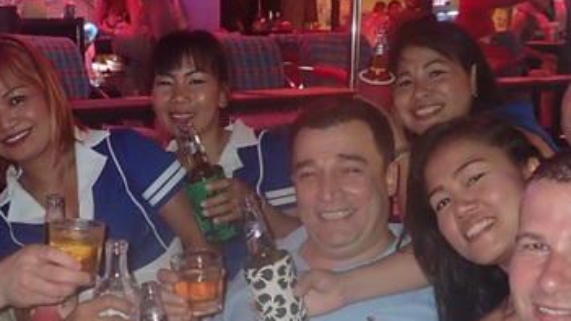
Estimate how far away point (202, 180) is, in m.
1.56
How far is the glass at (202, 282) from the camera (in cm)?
134.0
